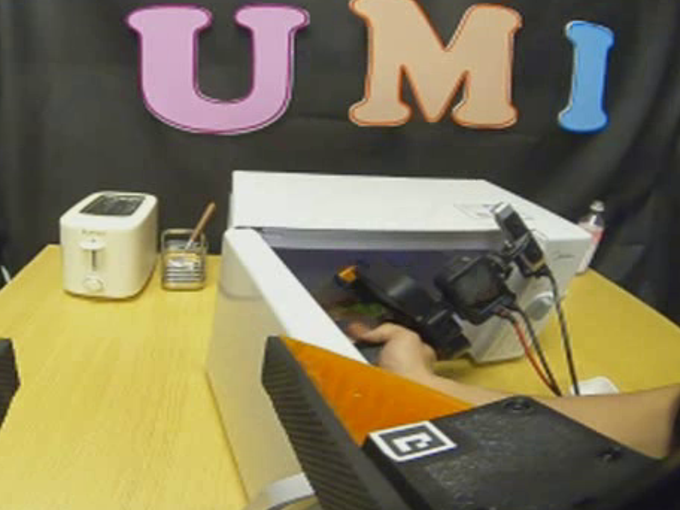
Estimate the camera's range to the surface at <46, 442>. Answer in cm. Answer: 37.8 cm
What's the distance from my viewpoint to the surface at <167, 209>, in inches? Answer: 33.3 in
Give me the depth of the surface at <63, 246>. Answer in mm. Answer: 600 mm
